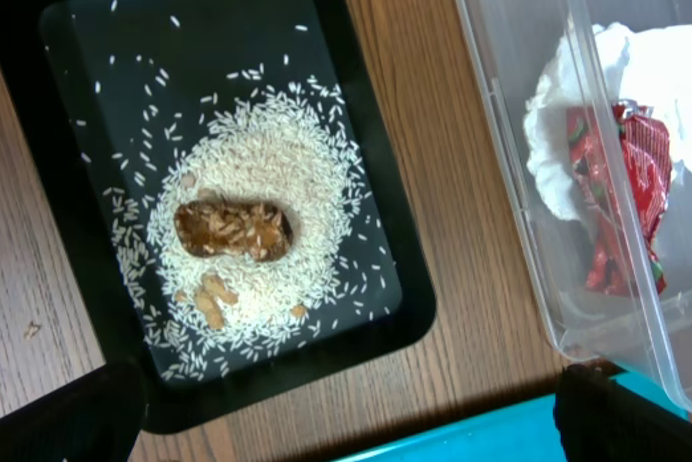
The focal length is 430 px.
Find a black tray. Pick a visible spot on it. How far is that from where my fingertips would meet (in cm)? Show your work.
Where the fingertips would meet: pixel (347, 382), depth ≈ 9.5 cm
Black tray: pixel (28, 16), depth ≈ 24.9 cm
Ahead = object depth - fingertip depth = 24.9 - 9.5 = 15.4 cm
Right of the fingertips ≈ -18.8 cm
Down from the fingertips ≈ -15.8 cm
Total distance = √(ahead² + right² + down²) = √(15.4² + (-18.8)² + (-15.8)²) = 29.0 cm
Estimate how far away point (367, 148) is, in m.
0.281
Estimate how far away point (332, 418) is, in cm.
29.1
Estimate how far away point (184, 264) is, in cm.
26.9
